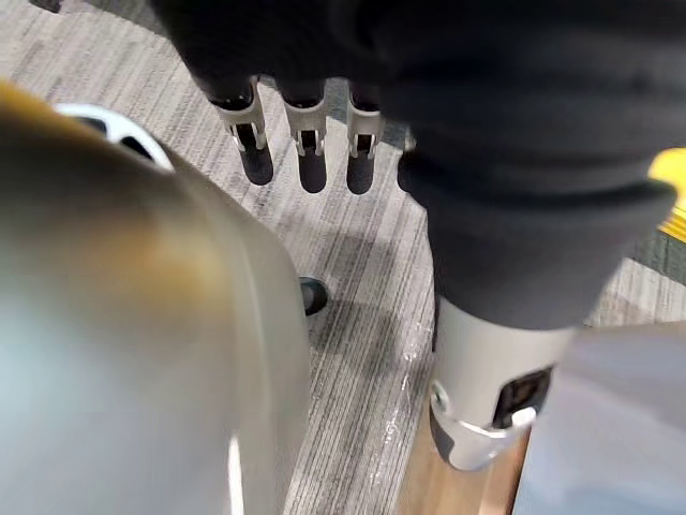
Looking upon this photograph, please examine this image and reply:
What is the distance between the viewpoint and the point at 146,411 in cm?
10.7

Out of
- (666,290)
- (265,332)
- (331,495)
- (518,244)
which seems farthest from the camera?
(666,290)

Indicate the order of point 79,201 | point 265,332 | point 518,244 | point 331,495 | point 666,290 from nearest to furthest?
point 518,244 < point 79,201 < point 265,332 < point 331,495 < point 666,290

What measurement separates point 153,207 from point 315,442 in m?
0.504

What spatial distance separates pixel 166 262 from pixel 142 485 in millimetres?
77

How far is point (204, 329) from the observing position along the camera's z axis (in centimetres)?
9.6

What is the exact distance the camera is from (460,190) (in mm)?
65

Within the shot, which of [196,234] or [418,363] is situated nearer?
[196,234]

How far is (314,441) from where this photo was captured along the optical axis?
503 millimetres

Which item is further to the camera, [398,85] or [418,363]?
[418,363]

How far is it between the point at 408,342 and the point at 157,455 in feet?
1.579

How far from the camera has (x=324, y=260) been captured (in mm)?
556

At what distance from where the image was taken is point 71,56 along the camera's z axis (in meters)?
0.569

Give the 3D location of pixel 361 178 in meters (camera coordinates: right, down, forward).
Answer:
(0.005, -0.046, 0.168)

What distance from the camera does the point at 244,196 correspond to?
555mm

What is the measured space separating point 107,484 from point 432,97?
135mm

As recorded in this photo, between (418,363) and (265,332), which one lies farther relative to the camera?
(418,363)

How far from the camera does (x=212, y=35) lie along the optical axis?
0.072 meters

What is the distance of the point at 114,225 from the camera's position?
84 mm

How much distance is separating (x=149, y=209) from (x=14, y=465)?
7.1cm

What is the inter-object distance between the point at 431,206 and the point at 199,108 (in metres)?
0.645

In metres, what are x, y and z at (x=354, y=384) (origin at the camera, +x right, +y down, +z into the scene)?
(0.004, 0.194, 0.529)

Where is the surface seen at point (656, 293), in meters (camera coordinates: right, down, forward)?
(0.601, 0.054, 0.635)
